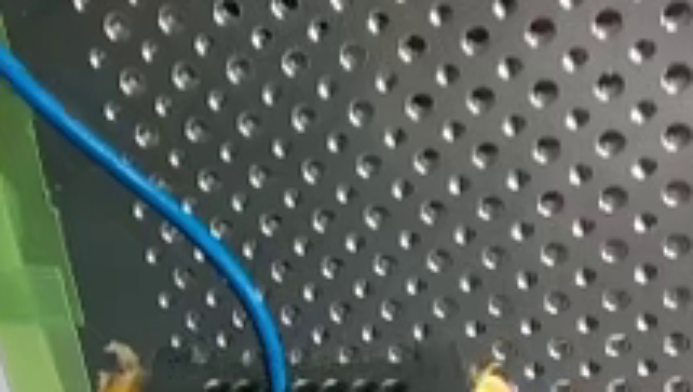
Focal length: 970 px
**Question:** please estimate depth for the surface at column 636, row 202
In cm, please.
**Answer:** 33.8cm

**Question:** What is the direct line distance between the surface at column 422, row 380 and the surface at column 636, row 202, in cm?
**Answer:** 23.6cm

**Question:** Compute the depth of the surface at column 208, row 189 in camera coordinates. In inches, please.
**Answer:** 14.2in

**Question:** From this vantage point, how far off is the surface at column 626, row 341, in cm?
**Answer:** 36.4cm

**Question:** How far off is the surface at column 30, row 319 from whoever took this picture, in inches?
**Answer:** 15.7in

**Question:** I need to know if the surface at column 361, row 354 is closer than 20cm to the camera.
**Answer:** No

